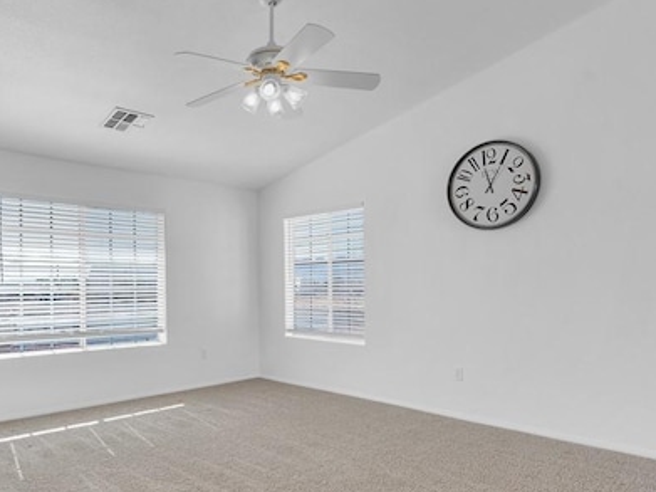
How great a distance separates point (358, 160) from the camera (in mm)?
5658

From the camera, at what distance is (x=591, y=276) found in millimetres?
4197

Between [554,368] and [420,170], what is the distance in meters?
2.07

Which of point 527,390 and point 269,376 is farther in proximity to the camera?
point 269,376

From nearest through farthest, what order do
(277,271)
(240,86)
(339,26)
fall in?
(240,86) < (339,26) < (277,271)

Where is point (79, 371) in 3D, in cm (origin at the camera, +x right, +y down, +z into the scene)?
(-247, 125, 485)

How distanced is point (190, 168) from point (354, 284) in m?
2.18

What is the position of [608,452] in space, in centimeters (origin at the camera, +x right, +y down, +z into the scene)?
(194, 147, 394)

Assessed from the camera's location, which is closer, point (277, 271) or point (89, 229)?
point (89, 229)

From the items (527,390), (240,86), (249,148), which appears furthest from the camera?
(249,148)

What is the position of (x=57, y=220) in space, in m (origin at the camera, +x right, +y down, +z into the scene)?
(-2.67, -0.25, 4.89)

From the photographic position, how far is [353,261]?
5.75 m

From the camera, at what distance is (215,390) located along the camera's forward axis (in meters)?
5.70

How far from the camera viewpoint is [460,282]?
4.86m

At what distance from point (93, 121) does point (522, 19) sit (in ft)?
11.1

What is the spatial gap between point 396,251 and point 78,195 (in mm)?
3218

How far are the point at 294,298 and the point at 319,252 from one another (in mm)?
682

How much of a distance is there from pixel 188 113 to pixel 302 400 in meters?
2.99

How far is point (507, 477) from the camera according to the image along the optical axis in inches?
133

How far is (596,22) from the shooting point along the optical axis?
426 cm

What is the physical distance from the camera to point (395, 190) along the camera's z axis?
5347 millimetres

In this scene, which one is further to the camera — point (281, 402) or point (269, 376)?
point (269, 376)

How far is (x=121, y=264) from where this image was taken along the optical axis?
540 cm
